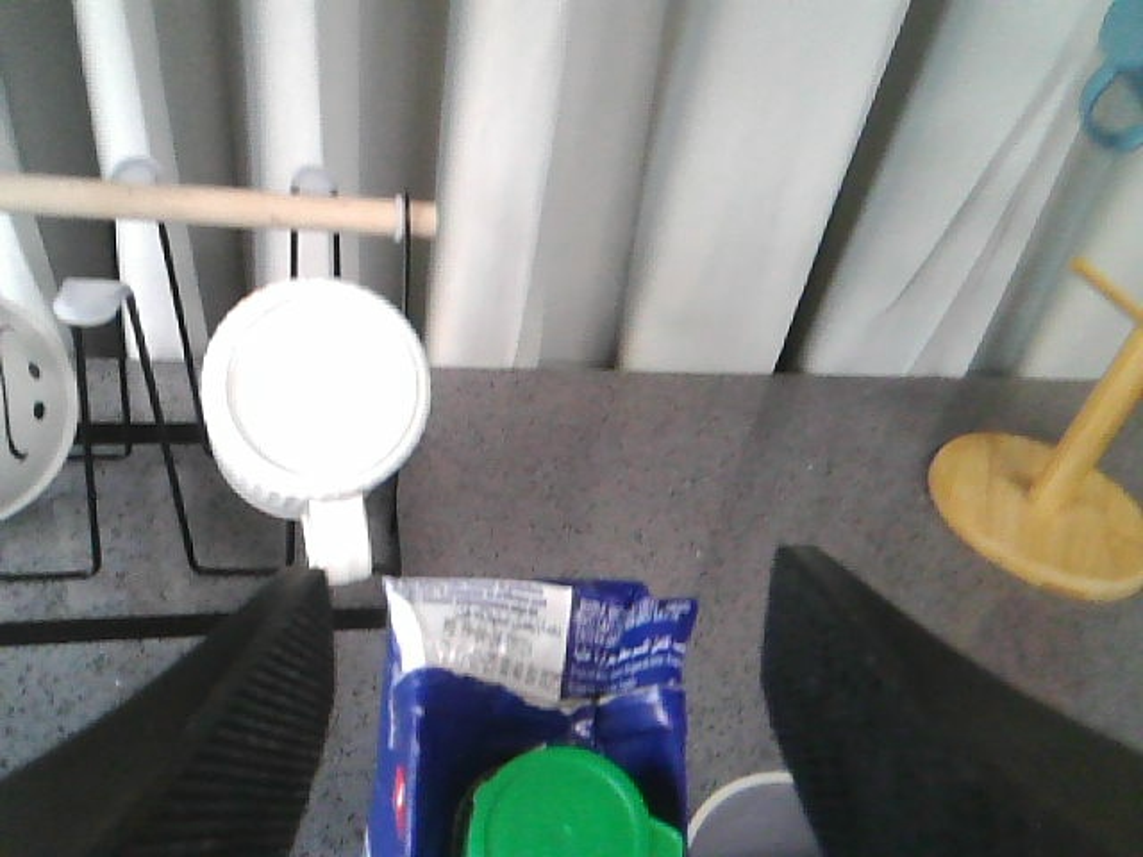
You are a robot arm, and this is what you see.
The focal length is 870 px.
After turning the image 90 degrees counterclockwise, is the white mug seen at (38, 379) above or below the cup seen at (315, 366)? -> below
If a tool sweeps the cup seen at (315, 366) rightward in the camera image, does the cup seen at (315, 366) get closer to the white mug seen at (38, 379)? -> no
